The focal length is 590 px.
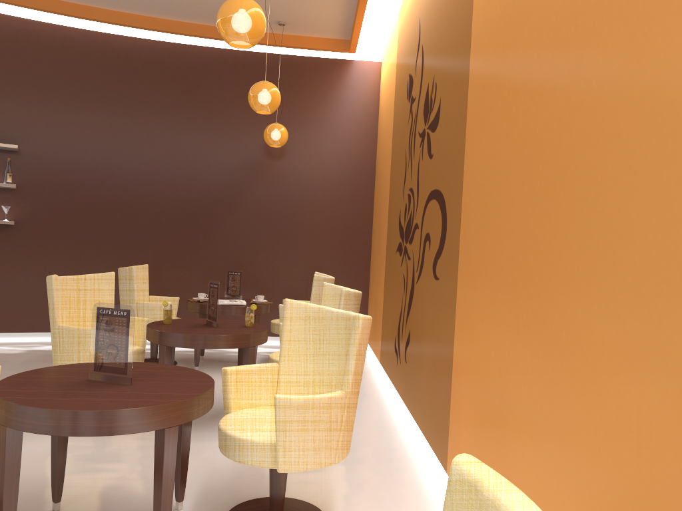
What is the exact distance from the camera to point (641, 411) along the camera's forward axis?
1.42 meters

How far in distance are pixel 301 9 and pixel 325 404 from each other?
5464mm

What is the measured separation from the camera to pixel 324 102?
7762 mm

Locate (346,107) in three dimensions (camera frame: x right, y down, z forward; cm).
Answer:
(7, -195, 779)

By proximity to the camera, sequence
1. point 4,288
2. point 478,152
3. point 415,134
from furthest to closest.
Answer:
point 4,288
point 415,134
point 478,152

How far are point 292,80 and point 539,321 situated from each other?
6345 mm

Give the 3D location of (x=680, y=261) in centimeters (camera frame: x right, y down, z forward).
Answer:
(75, 1, 130)

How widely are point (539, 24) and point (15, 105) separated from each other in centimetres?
659

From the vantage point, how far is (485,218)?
2.78 meters

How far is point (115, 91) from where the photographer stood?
7.31 metres

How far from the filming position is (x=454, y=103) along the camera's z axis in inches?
139

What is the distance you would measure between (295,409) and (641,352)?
1429 mm

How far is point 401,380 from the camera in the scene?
4897 millimetres

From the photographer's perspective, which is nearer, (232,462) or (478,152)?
(478,152)

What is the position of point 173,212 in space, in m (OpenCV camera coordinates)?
(-2.14, -0.55, 7.53)

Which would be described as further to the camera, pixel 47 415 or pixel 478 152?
pixel 478 152

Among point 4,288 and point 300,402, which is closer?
point 300,402

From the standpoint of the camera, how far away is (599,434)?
1611 millimetres

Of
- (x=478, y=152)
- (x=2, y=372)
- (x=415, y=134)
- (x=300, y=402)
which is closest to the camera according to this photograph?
(x=300, y=402)

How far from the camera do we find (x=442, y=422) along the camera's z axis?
339cm

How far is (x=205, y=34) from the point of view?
7359mm

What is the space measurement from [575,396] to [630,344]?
0.35m

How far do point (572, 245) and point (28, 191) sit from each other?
6.83 m
